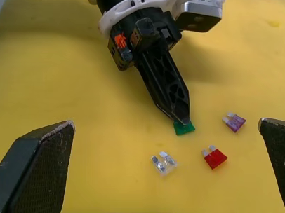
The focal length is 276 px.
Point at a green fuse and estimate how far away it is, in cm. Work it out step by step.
Pixel: (183, 127)
Edge pixels: (174, 128), (194, 128)
Apparent size = 194 - 174 = 20 px
Real size ~ 2.0 cm
Depth = focal length * real size / apparent size = 276 * 2.0 / 20 = 27.6 cm
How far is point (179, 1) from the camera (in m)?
0.253
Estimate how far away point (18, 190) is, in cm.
6.1
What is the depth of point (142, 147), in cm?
24.1
